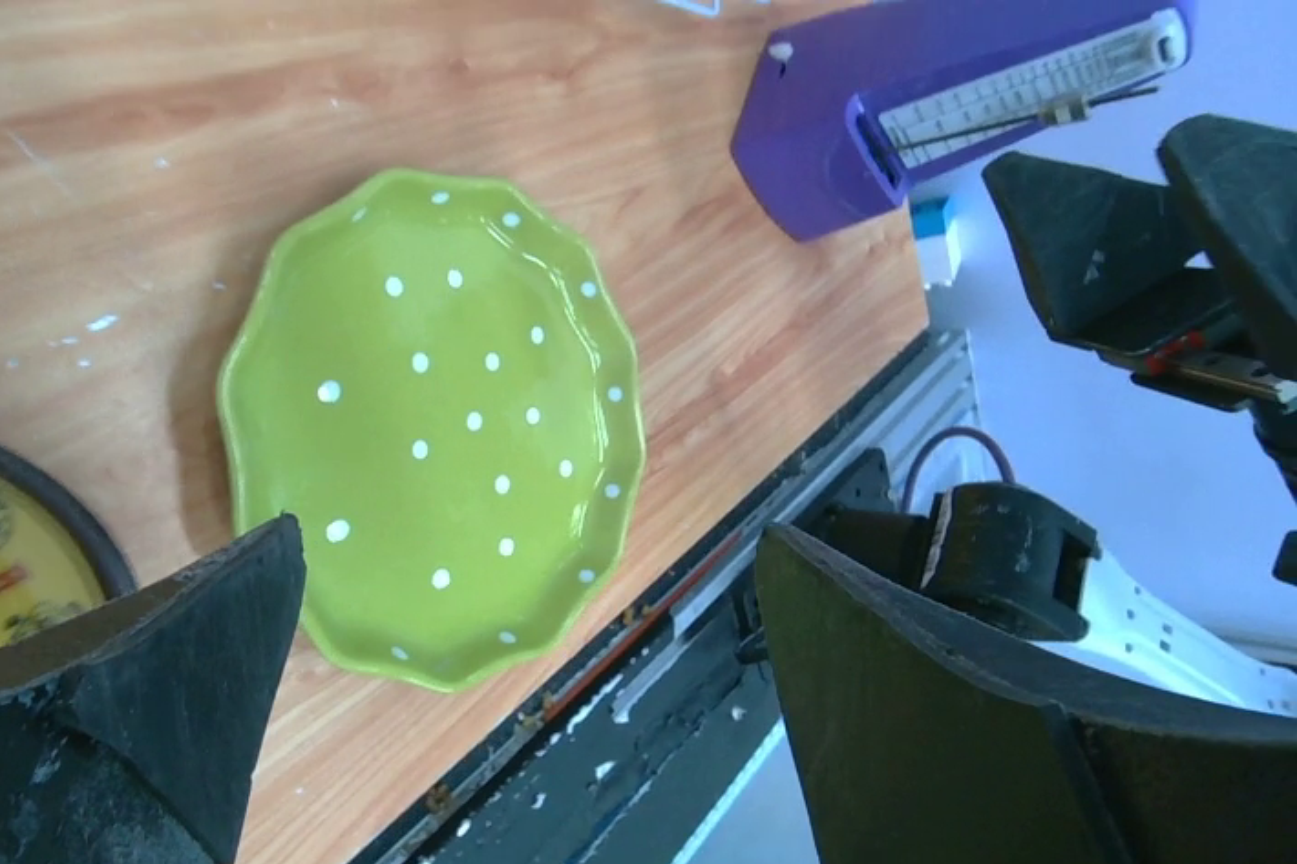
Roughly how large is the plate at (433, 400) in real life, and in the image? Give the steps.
True span ~ 18.9 cm
Edges: (401, 171), (465, 686)
Span in pixels = sqrt((465 - 401)**2 + (686 - 171)**2) = 519 px
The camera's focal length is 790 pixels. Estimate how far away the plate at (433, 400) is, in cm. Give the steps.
Depth = focal length * true span / span in pixels = 790 * 18.9 / 519 = 28.8 cm
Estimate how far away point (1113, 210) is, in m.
0.295
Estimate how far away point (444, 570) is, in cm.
31.0
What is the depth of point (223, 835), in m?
0.112
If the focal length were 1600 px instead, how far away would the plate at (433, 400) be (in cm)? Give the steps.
Depth = focal length * true span / span in pixels = 1600 * 18.9 / 519 = 58.3 cm
